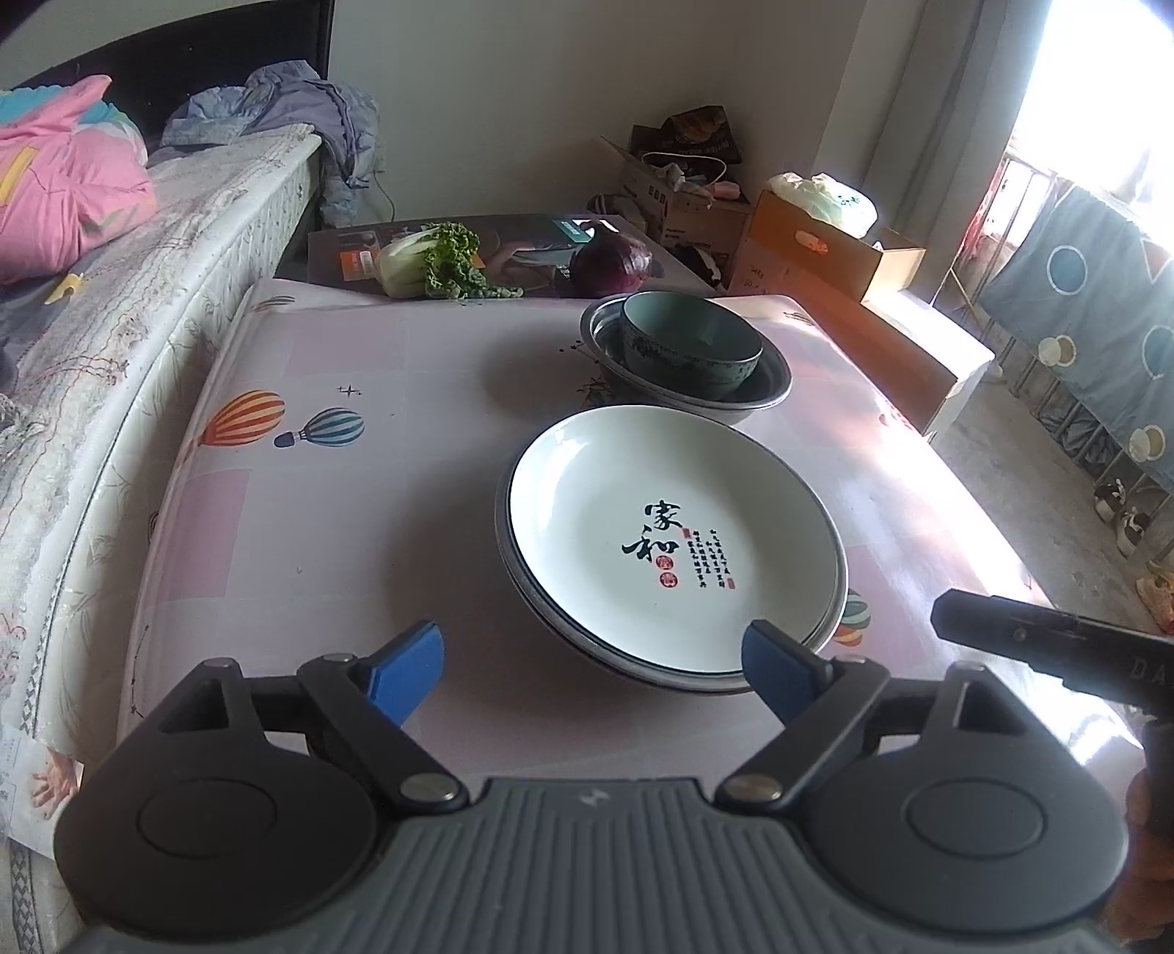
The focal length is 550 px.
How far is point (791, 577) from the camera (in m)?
0.299
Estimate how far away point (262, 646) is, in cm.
22.7
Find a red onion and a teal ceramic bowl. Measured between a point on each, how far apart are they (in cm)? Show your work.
Red onion: pixel (613, 263), depth ≈ 58.3 cm
Teal ceramic bowl: pixel (711, 362), depth ≈ 36.8 cm
Difference across the image ≈ 18.4 cm
Depth difference = 58.3 − 36.8 = 21.5 cm
Total distance = √(difference across the image² + depth difference²) = √(18.4² + 21.5²) = 28.3 cm
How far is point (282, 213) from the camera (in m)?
0.884
